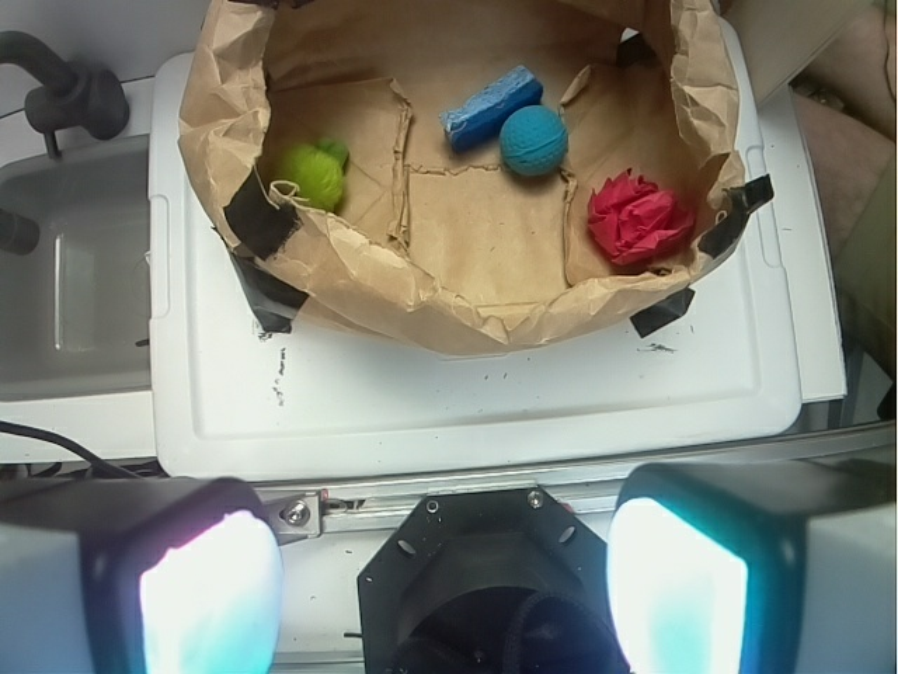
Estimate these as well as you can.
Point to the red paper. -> (639, 219)
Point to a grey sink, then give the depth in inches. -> (72, 267), 13 inches
